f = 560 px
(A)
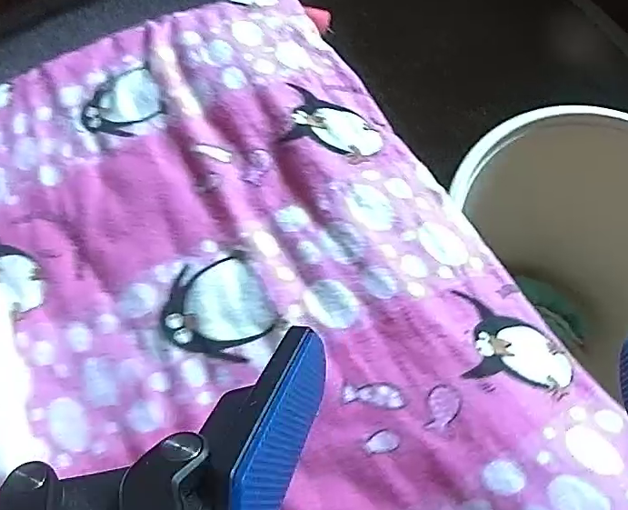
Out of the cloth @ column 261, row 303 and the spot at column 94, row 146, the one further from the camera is the spot at column 94, row 146.
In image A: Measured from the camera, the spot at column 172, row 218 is 10.2 inches away.
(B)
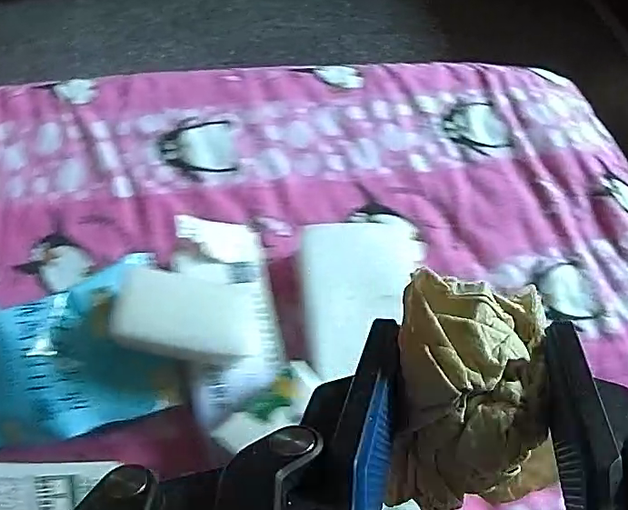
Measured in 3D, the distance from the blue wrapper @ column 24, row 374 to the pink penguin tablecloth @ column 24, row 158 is 6.1 inches.
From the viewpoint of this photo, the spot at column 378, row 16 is 48.8 inches away.
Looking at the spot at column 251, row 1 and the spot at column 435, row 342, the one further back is the spot at column 251, row 1.
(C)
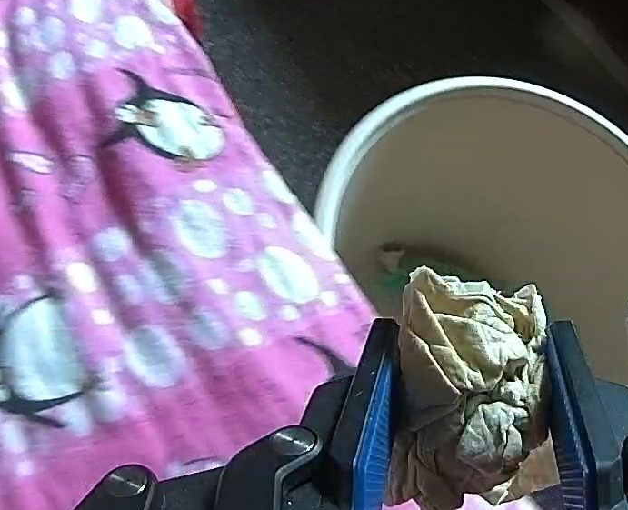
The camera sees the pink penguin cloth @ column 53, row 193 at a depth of 8.4 inches.
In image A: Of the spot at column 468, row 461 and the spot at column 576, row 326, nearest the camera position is the spot at column 468, row 461.
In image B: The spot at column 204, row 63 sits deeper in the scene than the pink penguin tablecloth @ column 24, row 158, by 30.6 inches.
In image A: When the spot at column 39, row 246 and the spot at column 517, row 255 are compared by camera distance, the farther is the spot at column 517, row 255.
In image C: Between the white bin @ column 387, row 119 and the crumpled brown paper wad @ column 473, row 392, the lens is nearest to the crumpled brown paper wad.
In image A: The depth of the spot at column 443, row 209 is 10.4 inches.
